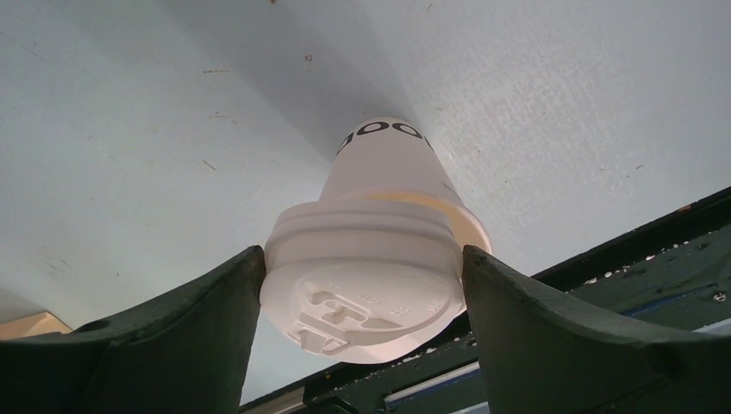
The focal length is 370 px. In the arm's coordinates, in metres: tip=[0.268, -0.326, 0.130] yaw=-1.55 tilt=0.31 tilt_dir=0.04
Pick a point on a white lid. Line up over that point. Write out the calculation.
White lid: pixel (361, 297)
Spot straight below the gripper: (363, 252)
Offset right in the picture ≈ 0.000 m
Offset up in the picture ≈ 0.000 m
Picture right, in the arm's axes = (cos(yaw), sin(yaw)) = (cos(-1.55), sin(-1.55)) = (0.021, -1.000)
Picture up, in the arm's axes = (-sin(yaw), cos(yaw)) = (1.000, 0.021)
Move = offset right * picture right + offset up * picture up = 0.000 * (0.021, -1.000) + 0.000 * (1.000, 0.021) = (0.000, 0.000) m
Goal = tip + move = (0.268, -0.326) + (0.000, 0.000) = (0.268, -0.326) m
Distance to move = sqrt(0.000^2 + 0.000^2) = 0.000 m
Lined up before the move (within 0.02 m)? 0.000 < 0.02, so yes
